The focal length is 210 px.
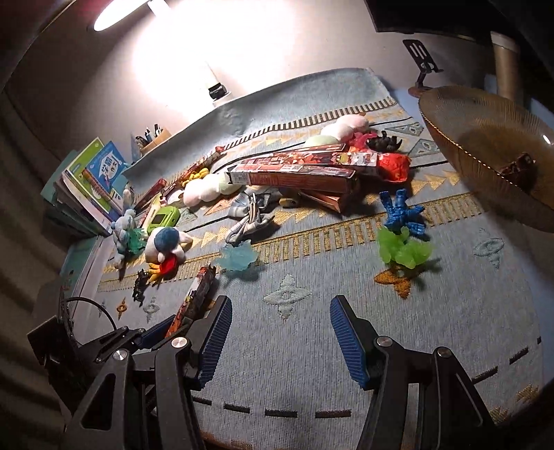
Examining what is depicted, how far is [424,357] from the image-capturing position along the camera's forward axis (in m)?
0.064

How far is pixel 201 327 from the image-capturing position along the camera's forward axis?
8.7 cm

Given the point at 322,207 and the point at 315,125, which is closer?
the point at 322,207

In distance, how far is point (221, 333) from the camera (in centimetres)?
9.5

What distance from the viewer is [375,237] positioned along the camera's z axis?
0.183 meters

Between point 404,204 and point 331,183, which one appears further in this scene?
point 331,183

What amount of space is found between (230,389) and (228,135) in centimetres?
44.9

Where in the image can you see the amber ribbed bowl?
(461, 138)

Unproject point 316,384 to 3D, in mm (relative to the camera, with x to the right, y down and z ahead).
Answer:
(28, 104, 134)

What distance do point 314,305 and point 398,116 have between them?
344mm

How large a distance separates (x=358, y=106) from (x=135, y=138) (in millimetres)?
506

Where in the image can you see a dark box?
[519, 168]

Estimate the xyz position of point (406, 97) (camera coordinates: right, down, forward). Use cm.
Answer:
(27.2, -31.9, 31.4)

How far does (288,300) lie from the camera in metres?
0.184

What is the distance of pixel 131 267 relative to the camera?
1.109ft

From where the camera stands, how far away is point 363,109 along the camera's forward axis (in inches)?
12.77

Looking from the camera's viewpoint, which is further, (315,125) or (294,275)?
(315,125)

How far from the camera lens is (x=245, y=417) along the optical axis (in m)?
0.134

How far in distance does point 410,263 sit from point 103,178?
2.365 feet
